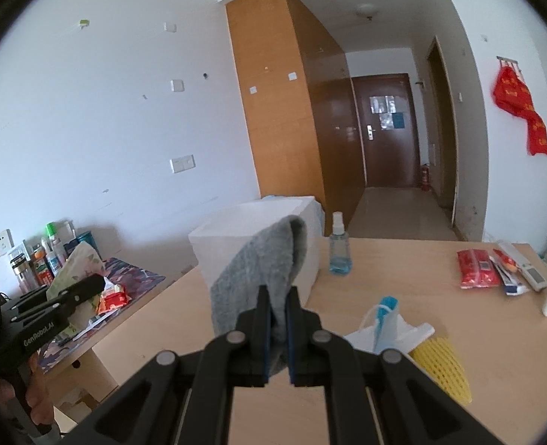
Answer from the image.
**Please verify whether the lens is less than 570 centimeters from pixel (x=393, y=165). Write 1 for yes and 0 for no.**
1

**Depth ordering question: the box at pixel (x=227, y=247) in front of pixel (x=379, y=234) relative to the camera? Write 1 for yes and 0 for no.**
1

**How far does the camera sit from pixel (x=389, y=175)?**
357.8 centimeters

